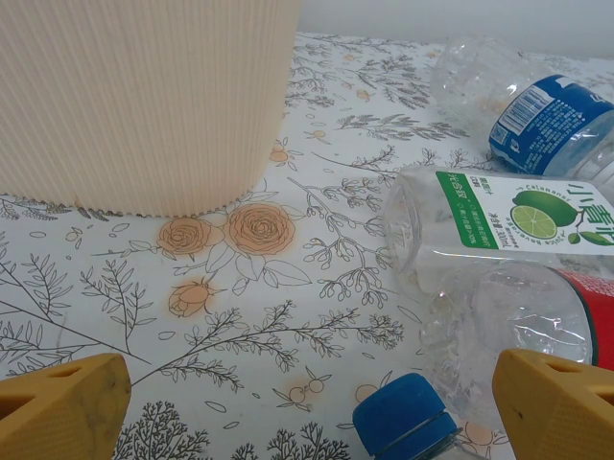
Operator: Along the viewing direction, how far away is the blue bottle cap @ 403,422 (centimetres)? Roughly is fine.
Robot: 12 centimetres
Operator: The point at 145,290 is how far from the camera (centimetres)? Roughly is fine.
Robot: 18 centimetres
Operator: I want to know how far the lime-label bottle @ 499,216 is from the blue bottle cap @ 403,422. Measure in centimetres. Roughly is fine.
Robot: 11 centimetres
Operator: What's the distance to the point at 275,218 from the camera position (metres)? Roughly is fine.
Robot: 0.22 metres
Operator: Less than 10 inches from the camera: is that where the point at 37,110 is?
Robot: Yep
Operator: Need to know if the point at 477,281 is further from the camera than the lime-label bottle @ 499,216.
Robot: Nope
